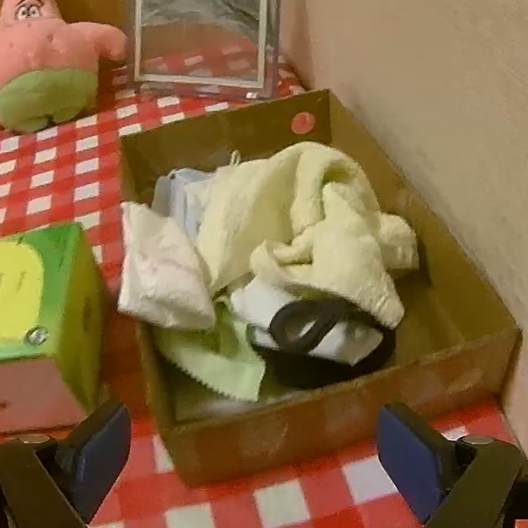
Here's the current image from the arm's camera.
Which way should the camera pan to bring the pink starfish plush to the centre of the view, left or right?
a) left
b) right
a
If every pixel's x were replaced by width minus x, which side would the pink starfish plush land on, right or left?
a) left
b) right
b
